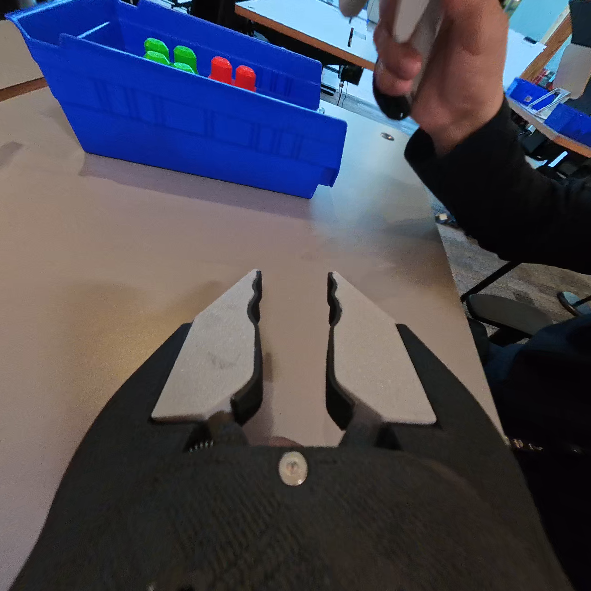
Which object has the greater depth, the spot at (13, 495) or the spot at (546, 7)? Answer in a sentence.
Measured from the camera, the farther of the spot at (13, 495) and the spot at (546, 7) is the spot at (546, 7).
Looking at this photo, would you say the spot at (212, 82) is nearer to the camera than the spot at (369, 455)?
No
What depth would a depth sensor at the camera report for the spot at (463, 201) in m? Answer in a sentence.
From the viewpoint of this photo, the spot at (463, 201) is 0.299 meters away.
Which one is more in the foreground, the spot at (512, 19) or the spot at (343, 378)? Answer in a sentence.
For the spot at (512, 19) versus the spot at (343, 378), closer to the camera is the spot at (343, 378).
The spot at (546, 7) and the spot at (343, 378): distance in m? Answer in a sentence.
A string stretched from the spot at (546, 7) to the spot at (343, 378) would measure 6.560 meters.
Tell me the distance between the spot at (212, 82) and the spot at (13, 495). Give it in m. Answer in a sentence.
From the spot at (212, 82) to the spot at (13, 495) it is 0.309 meters.
